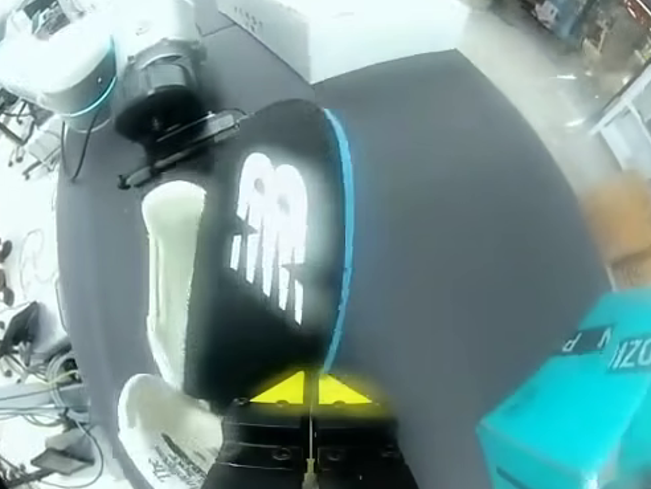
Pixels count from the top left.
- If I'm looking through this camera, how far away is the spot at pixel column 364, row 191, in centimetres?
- 27.3 centimetres.
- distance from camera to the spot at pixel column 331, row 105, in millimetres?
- 306 millimetres.
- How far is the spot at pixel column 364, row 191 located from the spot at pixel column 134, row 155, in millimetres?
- 292 millimetres.
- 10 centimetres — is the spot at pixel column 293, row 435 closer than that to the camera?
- Yes.
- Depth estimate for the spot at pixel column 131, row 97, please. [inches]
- 5.6 inches.
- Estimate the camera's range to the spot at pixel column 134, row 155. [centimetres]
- 28.9 centimetres.
